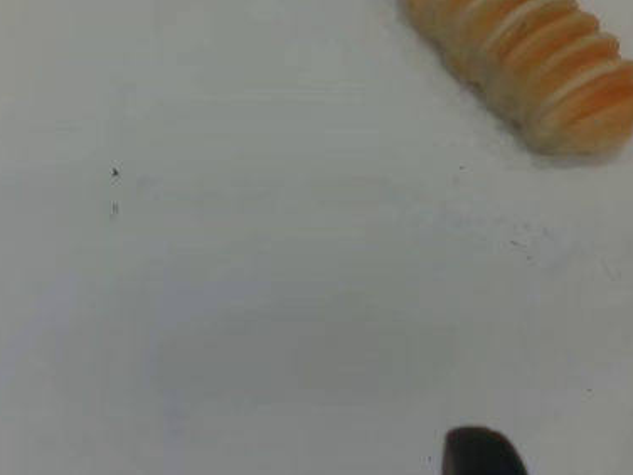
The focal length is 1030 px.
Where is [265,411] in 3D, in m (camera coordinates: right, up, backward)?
(-0.022, -0.075, -0.442)

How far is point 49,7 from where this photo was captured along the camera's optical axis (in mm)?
550

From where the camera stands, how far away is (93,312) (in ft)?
1.527

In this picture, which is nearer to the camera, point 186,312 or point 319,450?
point 319,450

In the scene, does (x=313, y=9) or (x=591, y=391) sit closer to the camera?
(x=591, y=391)

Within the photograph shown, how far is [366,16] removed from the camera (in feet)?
1.793

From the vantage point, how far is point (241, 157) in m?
0.505

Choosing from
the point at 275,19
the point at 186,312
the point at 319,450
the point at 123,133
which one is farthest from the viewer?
the point at 275,19

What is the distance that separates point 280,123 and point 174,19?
88mm

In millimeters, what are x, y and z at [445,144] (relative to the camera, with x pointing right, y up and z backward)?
(63, 46, -508)

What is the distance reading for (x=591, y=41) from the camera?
0.480m

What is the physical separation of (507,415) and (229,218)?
157 mm

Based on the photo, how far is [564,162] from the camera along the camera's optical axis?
50.2 cm

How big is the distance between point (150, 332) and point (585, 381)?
191 millimetres

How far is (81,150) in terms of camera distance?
0.507 metres

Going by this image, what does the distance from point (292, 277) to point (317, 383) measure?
0.175 ft

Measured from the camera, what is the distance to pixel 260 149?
0.507 m

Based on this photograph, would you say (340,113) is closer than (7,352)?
No

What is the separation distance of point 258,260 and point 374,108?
0.334 feet

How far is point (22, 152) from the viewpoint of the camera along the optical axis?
50.7 cm

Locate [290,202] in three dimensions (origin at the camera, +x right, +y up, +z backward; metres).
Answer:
(-0.012, 0.017, -0.492)

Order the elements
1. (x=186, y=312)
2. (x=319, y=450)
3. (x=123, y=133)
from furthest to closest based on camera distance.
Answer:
1. (x=123, y=133)
2. (x=186, y=312)
3. (x=319, y=450)

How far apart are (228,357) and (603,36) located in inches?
8.95
